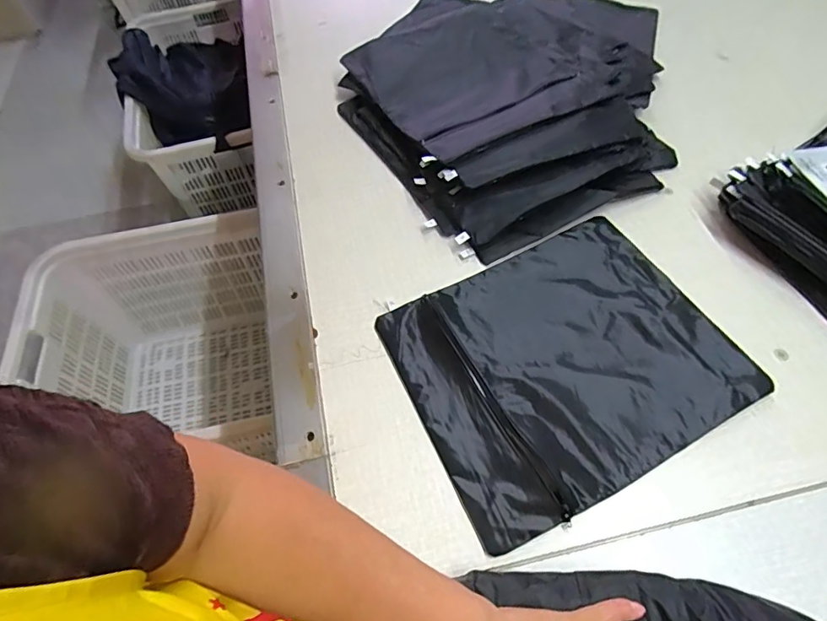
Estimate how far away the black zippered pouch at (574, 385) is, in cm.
51.4
